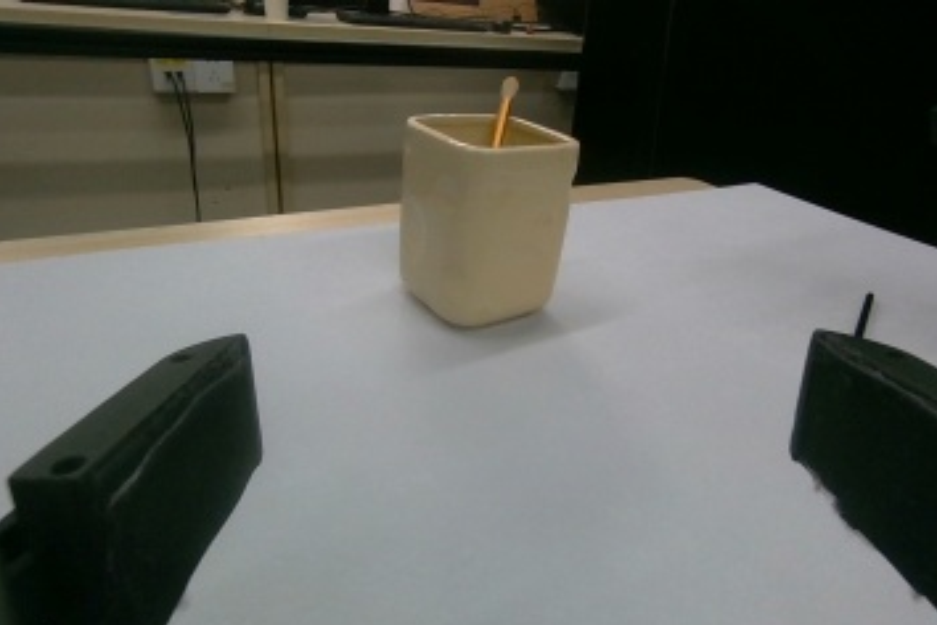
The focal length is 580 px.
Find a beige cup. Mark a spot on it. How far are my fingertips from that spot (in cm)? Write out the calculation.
Where the fingertips would meet: at (518, 355), depth: about 11.4 cm
Beige cup: at (485, 194), depth: about 29.8 cm
Ahead = object depth - fingertip depth = 29.8 - 11.4 = 18.4 cm
Right of the fingertips: about -0.1 cm
Down from the fingertips: about -7.1 cm
Straight-line distance = sqrt(ahead^2 + right^2 + down^2) = sqrt(18.4^2 + (-0.1)^2 + (-7.1)^2) = 19.7 cm
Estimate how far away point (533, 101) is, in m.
1.824
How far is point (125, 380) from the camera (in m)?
0.277
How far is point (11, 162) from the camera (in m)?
1.152
